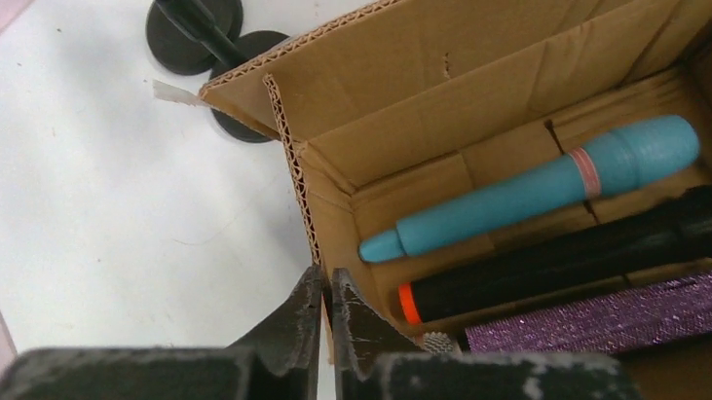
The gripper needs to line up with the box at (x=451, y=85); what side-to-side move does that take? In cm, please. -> right 6.7 centimetres
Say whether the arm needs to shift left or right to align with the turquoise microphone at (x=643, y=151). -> right
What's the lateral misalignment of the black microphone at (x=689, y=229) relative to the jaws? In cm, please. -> right 22.5 centimetres
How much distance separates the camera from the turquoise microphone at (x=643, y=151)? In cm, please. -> 26.5 centimetres
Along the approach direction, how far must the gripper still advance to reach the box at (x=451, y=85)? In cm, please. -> 12.5 centimetres
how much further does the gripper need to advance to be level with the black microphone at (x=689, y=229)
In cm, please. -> 8.3 centimetres
